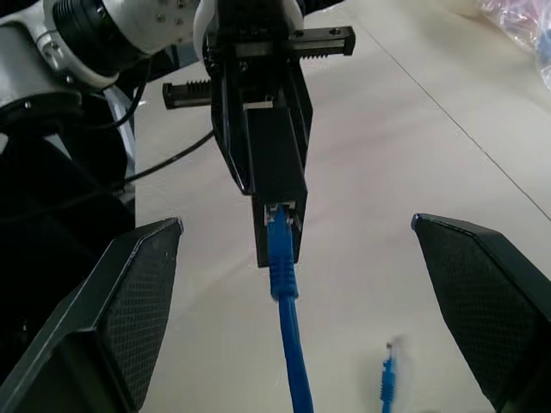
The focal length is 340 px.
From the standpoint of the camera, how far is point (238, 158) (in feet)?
0.45

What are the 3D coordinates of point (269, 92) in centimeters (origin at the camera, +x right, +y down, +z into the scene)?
(-0.1, -5.5, 16.3)

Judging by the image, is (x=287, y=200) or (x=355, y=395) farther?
(x=355, y=395)

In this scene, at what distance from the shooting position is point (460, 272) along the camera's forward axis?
0.260ft

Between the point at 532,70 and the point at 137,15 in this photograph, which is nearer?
the point at 137,15

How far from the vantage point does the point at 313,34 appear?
16.8 cm

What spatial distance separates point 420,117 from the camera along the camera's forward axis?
36.3cm

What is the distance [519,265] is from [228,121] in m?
0.11

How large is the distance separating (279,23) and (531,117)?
0.942 feet

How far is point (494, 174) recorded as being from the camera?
29.8 cm

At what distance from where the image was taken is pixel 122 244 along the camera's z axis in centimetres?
7.5

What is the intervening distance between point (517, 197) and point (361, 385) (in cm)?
19.8

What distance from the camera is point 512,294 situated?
6.2 centimetres

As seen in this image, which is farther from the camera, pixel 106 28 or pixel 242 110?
pixel 106 28

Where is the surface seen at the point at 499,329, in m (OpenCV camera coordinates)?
(0.045, 0.024, 0.066)

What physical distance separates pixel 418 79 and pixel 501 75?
3.23 inches

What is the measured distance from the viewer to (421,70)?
0.41 meters

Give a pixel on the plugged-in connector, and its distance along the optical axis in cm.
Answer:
(278, 231), 11.4 cm
